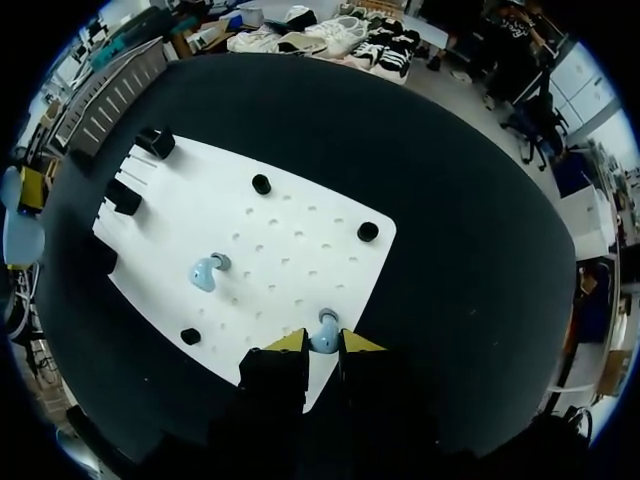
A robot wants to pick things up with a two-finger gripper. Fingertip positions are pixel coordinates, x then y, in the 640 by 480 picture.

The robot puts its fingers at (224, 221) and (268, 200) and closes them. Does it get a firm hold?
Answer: No

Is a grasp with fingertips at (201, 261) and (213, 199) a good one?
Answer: No

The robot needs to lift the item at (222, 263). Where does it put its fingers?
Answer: [[213, 305], [220, 238]]

